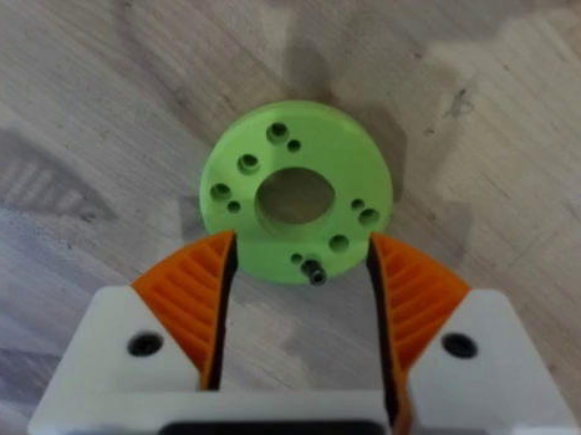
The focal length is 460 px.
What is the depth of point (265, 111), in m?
0.189
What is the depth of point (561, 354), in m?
0.280
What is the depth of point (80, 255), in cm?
24.6
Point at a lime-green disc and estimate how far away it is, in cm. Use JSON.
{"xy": [296, 134], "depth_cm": 19.4}
